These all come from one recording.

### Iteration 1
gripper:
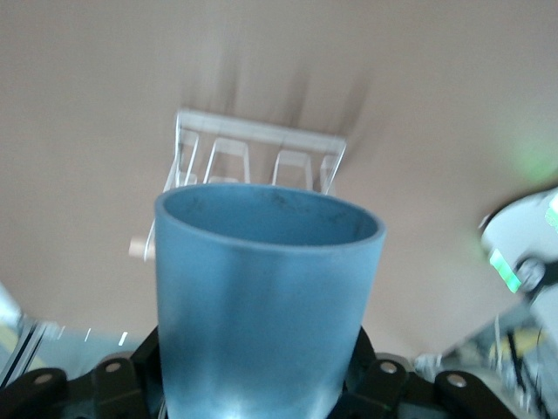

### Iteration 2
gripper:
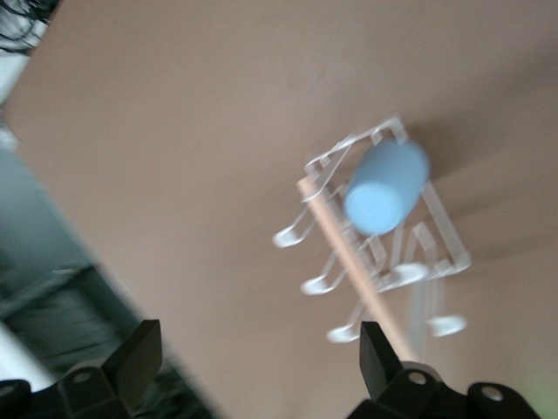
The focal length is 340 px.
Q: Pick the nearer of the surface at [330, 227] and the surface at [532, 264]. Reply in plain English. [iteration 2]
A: The surface at [330, 227] is closer.
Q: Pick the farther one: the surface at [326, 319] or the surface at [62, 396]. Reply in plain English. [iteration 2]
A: The surface at [326, 319] is further away.
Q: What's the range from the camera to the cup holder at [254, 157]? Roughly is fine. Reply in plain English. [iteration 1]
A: Somewhere near 49 centimeters.
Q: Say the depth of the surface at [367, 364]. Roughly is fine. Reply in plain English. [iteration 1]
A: Approximately 12 centimeters.
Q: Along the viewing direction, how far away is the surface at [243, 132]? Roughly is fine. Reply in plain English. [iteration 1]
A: That's 46 centimeters.
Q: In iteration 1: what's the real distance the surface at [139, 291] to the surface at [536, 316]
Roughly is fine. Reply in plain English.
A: About 75 centimeters apart.
